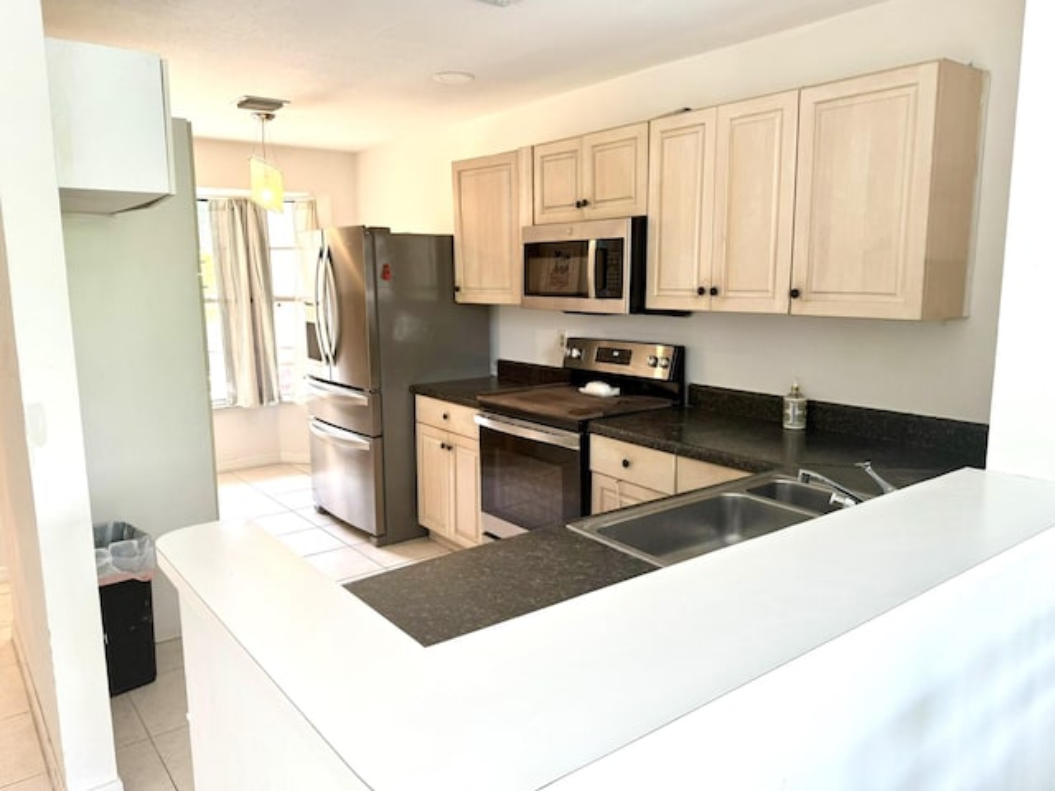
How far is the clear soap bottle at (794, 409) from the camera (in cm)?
282.8
